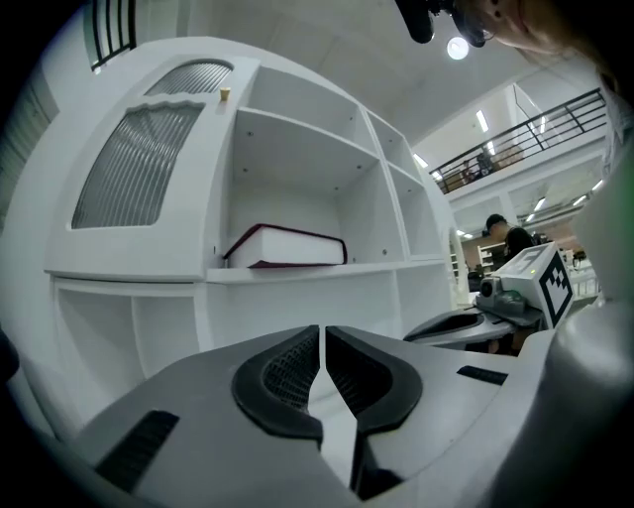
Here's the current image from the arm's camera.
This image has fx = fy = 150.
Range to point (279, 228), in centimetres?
18.0 cm

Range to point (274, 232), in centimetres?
17.3 cm

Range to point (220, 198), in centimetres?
23.1 cm

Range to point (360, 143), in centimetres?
45.4 cm

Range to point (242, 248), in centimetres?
21.5 cm

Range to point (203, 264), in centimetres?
14.3 cm

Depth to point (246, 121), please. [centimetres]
23.3 cm

